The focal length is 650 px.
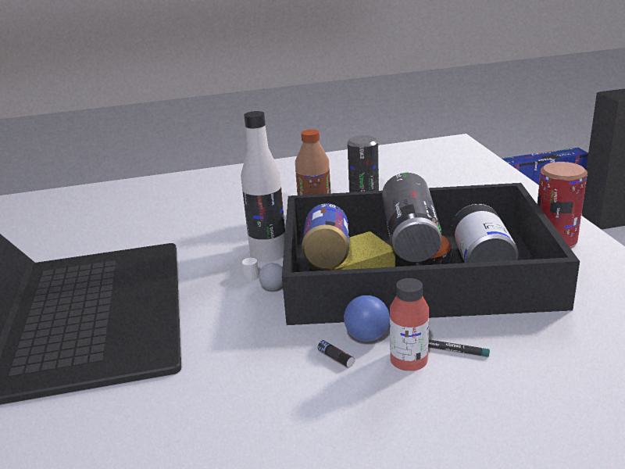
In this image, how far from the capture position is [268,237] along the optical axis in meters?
1.012

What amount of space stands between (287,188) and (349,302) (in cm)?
50.2

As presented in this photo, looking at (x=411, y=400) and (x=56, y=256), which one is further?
(x=56, y=256)

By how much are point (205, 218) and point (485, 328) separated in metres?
0.565

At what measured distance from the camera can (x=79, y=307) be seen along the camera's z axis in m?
0.921

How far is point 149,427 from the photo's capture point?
2.354ft

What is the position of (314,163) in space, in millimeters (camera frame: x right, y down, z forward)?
(3, -116, 1077)

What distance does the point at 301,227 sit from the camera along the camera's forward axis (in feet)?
3.563

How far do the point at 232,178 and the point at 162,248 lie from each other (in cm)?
32.8

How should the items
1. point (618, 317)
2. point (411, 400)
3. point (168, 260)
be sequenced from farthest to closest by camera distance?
point (168, 260) → point (618, 317) → point (411, 400)

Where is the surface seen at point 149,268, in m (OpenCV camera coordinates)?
(-0.252, 0.053, 1.012)

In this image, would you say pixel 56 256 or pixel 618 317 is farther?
pixel 56 256

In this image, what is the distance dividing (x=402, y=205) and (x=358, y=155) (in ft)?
0.673

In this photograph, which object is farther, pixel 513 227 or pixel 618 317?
pixel 513 227

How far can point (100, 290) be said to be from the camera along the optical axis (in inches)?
37.86

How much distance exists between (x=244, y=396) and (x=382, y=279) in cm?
23.0

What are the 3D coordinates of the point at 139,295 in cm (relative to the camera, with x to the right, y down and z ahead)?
(-24.9, 8.7, 94.3)

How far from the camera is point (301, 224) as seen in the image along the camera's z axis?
108.4 cm

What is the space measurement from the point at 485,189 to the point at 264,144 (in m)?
0.367

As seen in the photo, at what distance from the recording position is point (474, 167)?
133.0cm

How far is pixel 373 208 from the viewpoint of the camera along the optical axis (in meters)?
1.071

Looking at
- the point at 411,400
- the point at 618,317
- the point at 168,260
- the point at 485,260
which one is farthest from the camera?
the point at 168,260

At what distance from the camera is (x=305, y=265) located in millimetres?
1009
